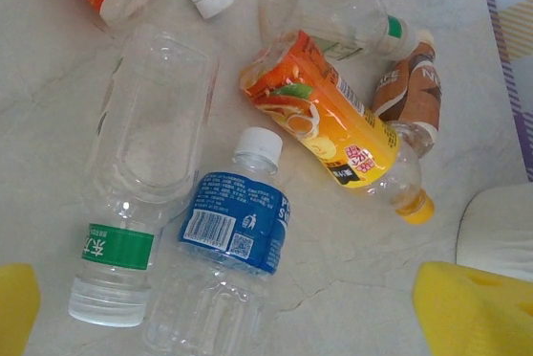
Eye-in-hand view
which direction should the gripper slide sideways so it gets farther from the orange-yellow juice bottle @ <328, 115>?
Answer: left
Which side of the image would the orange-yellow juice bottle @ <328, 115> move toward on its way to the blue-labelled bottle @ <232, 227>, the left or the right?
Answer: left
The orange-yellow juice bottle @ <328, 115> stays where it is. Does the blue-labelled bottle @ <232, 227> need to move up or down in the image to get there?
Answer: up
